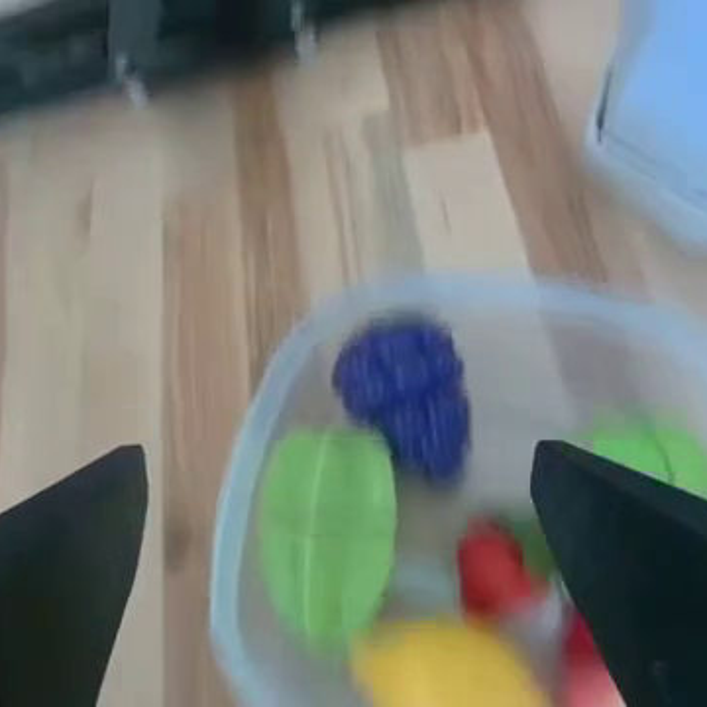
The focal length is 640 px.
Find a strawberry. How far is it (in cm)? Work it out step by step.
Pixel: (499, 586)
Endpoints: (462, 588), (520, 552)
Apparent span = sqrt((520 - 462)^2 + (588 - 552)^2) = 68 px
True span: about 2.3 cm
Depth = focal length * true span / apparent span = 640 * 2.3 / 68 = 21.6 cm
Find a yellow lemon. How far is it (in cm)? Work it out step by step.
Pixel: (429, 664)
Endpoints: (352, 662), (523, 662)
Apparent span = 523 - 352 = 171 px
True span: about 5.4 cm
Depth = focal length * true span / apparent span = 640 * 5.4 / 171 = 20.2 cm
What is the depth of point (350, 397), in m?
0.233
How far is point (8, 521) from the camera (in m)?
0.076
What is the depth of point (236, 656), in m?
0.203
